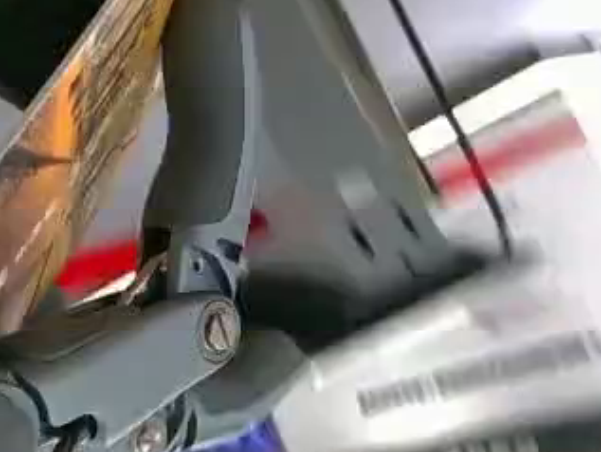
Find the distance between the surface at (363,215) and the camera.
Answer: 1097mm
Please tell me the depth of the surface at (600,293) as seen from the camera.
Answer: 4899mm
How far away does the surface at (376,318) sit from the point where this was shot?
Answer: 1020mm
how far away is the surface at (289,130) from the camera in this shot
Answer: 1100mm
